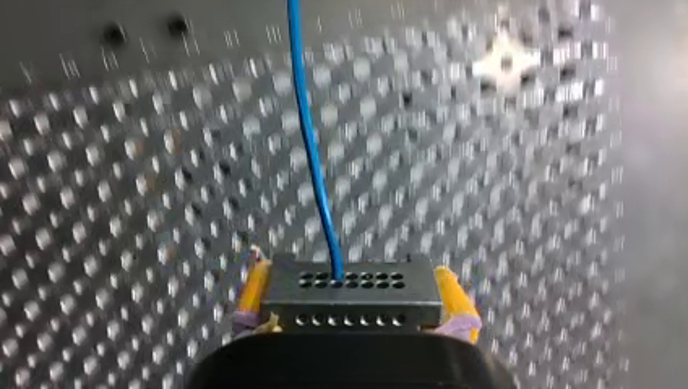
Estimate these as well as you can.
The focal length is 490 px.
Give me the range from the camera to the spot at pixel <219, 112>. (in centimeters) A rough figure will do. Approximately 24 cm
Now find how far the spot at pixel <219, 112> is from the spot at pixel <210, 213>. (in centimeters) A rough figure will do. Approximately 5 cm
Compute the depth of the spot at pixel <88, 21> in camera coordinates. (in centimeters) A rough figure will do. Approximately 23 cm
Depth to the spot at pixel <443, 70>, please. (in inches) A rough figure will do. Approximately 10 in
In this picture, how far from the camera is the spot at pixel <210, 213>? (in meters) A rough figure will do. Approximately 0.26 m
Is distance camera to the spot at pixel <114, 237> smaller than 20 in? Yes
